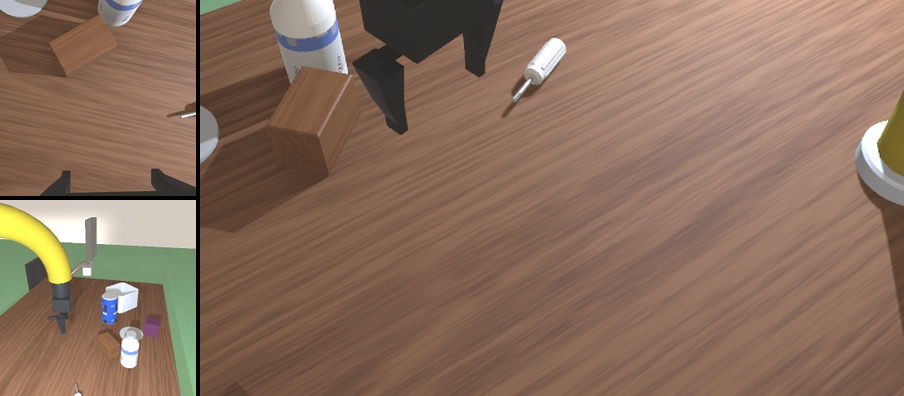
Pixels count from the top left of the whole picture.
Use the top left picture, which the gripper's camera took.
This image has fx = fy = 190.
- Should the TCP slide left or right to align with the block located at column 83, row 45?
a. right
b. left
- b. left
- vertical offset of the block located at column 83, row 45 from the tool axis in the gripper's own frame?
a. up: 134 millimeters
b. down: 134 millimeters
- a. up: 134 millimeters
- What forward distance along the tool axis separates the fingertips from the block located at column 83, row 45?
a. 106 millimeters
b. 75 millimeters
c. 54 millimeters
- b. 75 millimeters
